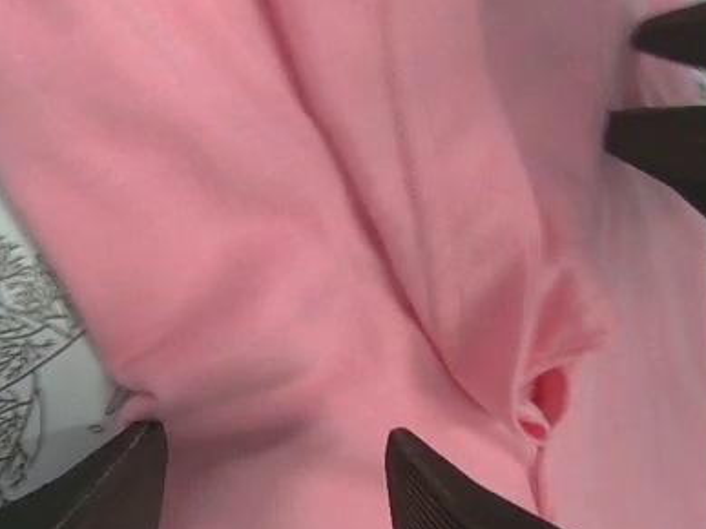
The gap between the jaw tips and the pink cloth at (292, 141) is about 6.2 centimeters.
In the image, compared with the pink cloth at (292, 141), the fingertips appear lower.
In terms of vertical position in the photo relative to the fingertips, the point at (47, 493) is further down.
